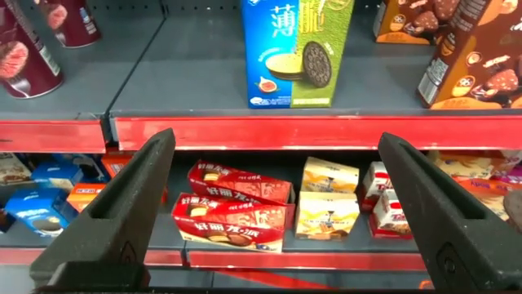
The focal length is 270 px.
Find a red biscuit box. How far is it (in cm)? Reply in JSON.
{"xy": [223, 221], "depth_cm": 54.1}
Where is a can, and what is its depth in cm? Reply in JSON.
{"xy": [31, 74], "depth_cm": 32.2}
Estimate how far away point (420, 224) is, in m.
0.092
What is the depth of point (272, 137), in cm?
31.0
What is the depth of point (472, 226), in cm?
7.3
